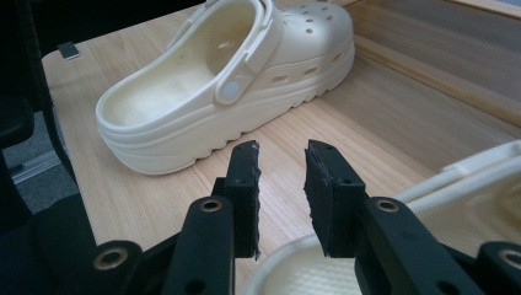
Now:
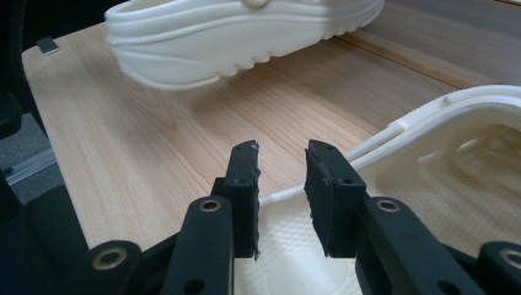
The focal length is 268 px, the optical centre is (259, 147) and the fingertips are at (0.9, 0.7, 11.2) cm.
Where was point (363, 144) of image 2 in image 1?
[415, 188]
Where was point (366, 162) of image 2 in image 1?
[419, 208]
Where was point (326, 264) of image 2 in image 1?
out of view
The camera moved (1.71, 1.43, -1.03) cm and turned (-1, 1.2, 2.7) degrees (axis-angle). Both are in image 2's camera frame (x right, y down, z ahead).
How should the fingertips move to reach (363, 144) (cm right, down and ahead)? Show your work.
Match in image 1: (415, 188)
Lens distortion: small
With the camera's turn undone = (415, 188) rotated by (1, -1.2, -2.7) degrees = (409, 176)
Parallax in x = 409 - 363 = 46 px
Pixels from centre = 409 - 259 = 150 px
Depth = (focal length · move right - pixels from centre · move ahead) / parallax = (268 · 1.71 - 150 · (-1.03)) / 46 = (458.28 - (-154.5)) / 46 = 612.78 / 46 = 13.3 cm
Right of the camera = (x - centre x) · depth / focal length = (363 - 259) · 13.3 / 268 = 5.2 cm
Down from the camera = (y - centre y) · depth / focal length = (144 - 147) · 13.3 / 268 = -0.1 cm
From the fingertips = (right, down, depth) - fingertips = (5.2, -0.1, 13.3) - (0.9, 0.7, 11.2) = (4.3, -0.8, 2.1) cm
Between the fingers? no
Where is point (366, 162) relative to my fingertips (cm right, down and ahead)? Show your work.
Match in image 1: (419, 208)
Lens distortion: small
With the camera's turn undone = (419, 208) rotated by (1, -1.2, -2.7) degrees = (413, 195)
Parallax in x = 413 - 366 = 47 px
Pixels from centre = 413 - 259 = 154 px
Depth = (focal length · move right - pixels from centre · move ahead) / parallax = (268 · 1.71 - 154 · (-1.03)) / 47 = (458.28 - (-158.62)) / 47 = 616.9 / 47 = 13.1 cm
Right of the camera = (x - centre x) · depth / focal length = (366 - 259) · 13.1 / 268 = 5.2 cm
Down from the camera = (y - centre y) · depth / focal length = (162 - 147) · 13.1 / 268 = 0.7 cm
From the fingertips = (right, down, depth) - fingertips = (5.2, 0.7, 13.1) - (0.9, 0.7, 11.2) = (4.3, 0.0, 1.9) cm
Between the fingers? no
